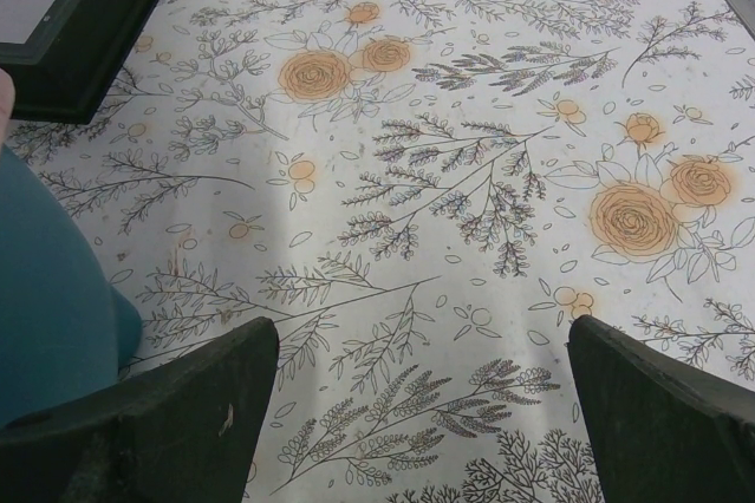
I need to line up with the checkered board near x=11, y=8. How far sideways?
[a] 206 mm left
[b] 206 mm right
a
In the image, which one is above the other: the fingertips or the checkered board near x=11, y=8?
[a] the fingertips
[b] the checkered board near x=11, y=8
b
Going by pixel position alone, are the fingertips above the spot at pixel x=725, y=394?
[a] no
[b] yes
b
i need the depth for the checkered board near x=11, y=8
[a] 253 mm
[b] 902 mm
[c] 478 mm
a
